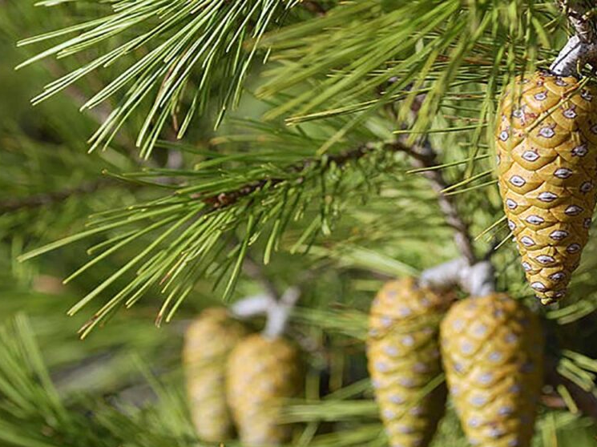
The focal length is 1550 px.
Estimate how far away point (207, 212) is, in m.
0.656
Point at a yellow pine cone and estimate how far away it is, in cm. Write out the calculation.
Pixel: (550, 172)
Edges: (547, 304), (554, 76)
Span in the image = sqrt((554 - 547)**2 + (304 - 76)**2) = 228 px
Actual span ~ 8.4 cm
Depth = focal length * actual span / span in the image = 1550 * 8.4 / 228 = 57.1 cm
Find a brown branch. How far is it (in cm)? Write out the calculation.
Pixel: (292, 169)
Edges: (205, 203), (372, 146)
Span in the image = sqrt((372 - 205)**2 + (203 - 146)**2) = 176 px
Actual span ~ 7.6 cm
Depth = focal length * actual span / span in the image = 1550 * 7.6 / 176 = 66.9 cm
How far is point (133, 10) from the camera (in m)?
0.590
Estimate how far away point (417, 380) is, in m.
0.744
